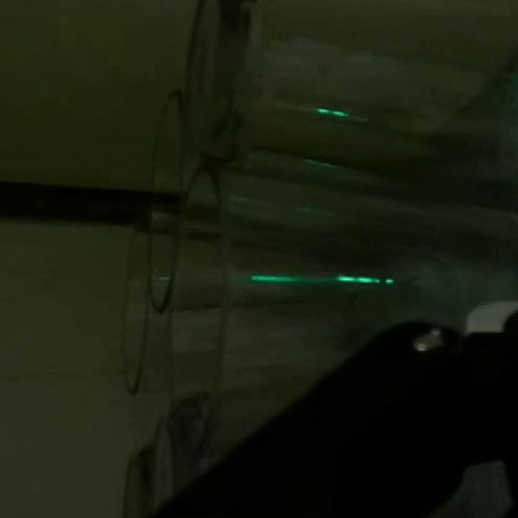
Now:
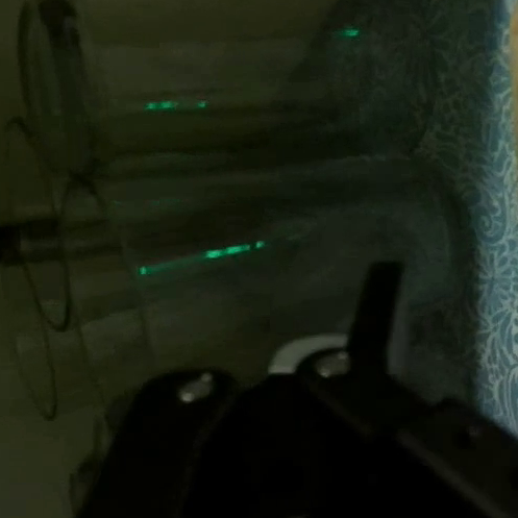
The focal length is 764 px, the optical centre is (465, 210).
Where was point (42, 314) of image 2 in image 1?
[151, 290]
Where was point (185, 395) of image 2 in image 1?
on the gripper
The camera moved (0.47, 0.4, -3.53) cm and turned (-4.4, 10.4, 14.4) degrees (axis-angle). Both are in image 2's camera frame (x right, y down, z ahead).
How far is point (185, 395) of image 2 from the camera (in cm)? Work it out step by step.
In image 1: it moves with the camera, so can't triangulate
Depth: about 10.4 cm
